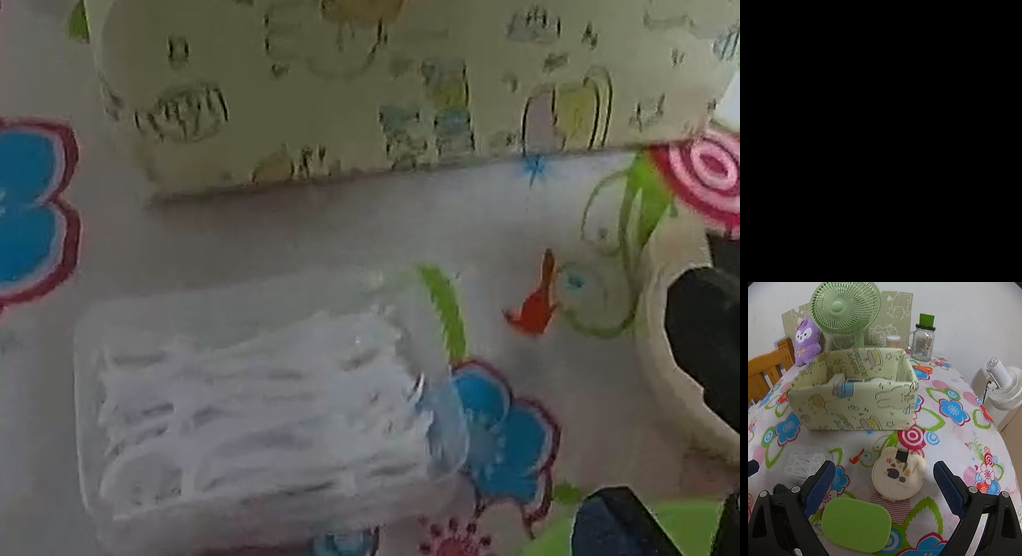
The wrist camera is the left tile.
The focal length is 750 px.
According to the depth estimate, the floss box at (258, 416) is 6.6 inches from the camera.
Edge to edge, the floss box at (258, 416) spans 3.7 inches.
